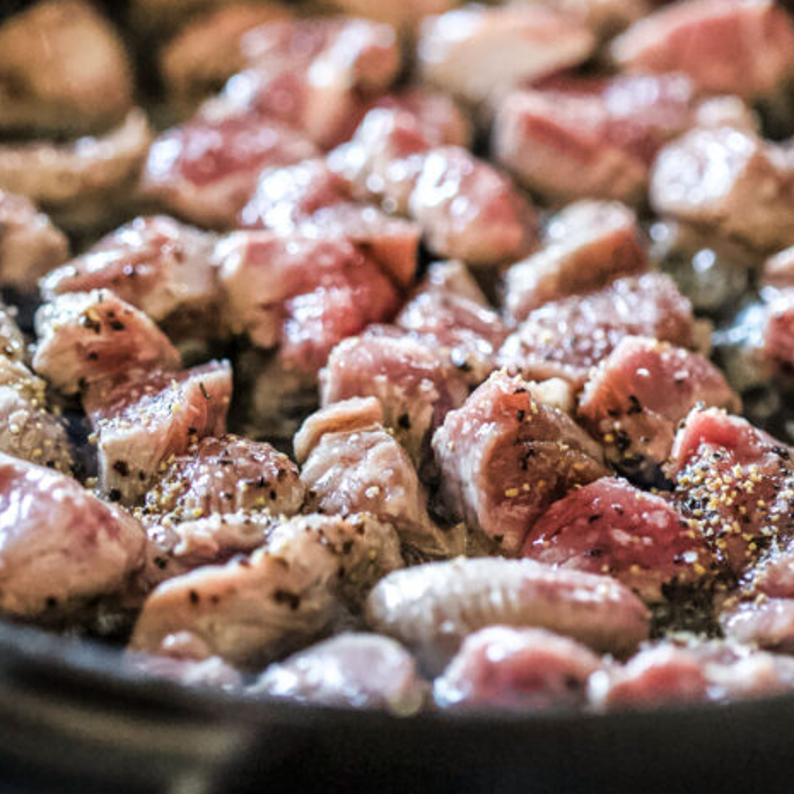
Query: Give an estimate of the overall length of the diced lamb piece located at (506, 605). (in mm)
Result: 49
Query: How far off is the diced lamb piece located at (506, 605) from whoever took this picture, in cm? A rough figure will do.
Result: 44
